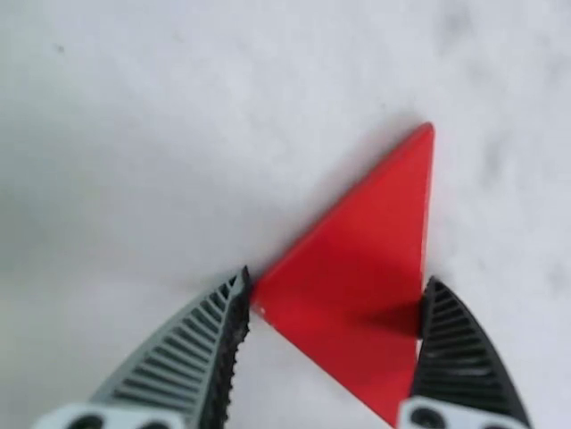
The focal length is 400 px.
### What's the range from the camera to pixel (426,249)?
117 mm

### Given pixel (9,286) and pixel (40,405), return the one farther from the camera.
pixel (40,405)

### Is the red triangle at pixel (374,233) or pixel (266,379) the nearer one?
the red triangle at pixel (374,233)

### Give me the range from the camera to pixel (318,247).
107 mm

### Pixel (552,123) is how far from the camera?
101 mm

